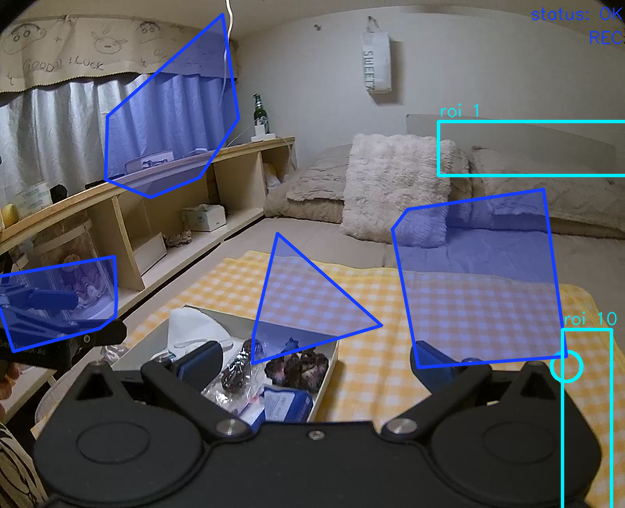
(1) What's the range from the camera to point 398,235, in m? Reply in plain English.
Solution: From the look of it, point 398,235 is 0.852 m from the camera.
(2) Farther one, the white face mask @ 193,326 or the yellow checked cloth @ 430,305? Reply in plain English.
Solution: In terms of distance to the camera, between the white face mask @ 193,326 and the yellow checked cloth @ 430,305 the larger belongs to the yellow checked cloth.
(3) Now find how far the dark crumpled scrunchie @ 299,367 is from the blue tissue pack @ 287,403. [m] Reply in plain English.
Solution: Going straight from the blue tissue pack @ 287,403 to the dark crumpled scrunchie @ 299,367 covers 0.081 m.
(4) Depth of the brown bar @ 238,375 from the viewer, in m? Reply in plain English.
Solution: From the viewpoint of this photo, the brown bar @ 238,375 is 0.403 m away.
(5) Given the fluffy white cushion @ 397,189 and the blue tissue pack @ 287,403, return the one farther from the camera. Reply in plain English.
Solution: As for the fluffy white cushion @ 397,189 and the blue tissue pack @ 287,403, the farther away is the fluffy white cushion.
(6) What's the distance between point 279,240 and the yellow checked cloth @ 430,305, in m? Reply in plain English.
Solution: The 3D distance between point 279,240 and the yellow checked cloth @ 430,305 comes to 0.549 m.
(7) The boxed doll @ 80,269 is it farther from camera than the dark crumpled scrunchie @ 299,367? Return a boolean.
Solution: true
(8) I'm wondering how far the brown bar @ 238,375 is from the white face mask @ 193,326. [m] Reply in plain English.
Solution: The distance from the white face mask @ 193,326 to the brown bar @ 238,375 is 0.150 m.
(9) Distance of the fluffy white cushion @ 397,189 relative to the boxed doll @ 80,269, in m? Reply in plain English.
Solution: Between the boxed doll @ 80,269 and the fluffy white cushion @ 397,189, the distance is 0.921 m.
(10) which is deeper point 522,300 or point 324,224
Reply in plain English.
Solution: Comparing point 324,224 and point 522,300, the more distant object is point 324,224.
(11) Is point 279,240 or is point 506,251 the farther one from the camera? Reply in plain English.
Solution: Of point 279,240 and point 506,251, the more remote from the camera is point 279,240.
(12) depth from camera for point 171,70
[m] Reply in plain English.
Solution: From the viewpoint of this photo, point 171,70 is 0.873 m away.
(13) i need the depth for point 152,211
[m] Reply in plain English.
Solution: The range from the camera to point 152,211 is 0.892 m.
